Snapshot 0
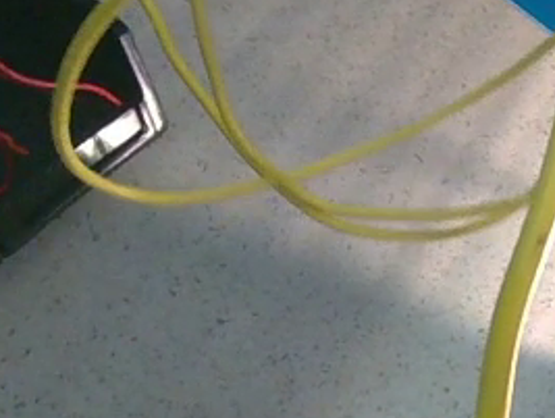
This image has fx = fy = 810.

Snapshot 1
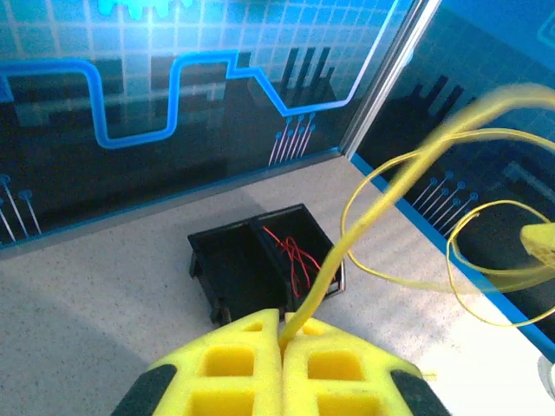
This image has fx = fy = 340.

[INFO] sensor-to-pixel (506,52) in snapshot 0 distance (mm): 650
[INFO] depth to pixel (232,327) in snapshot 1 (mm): 80
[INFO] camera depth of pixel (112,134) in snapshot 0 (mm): 468
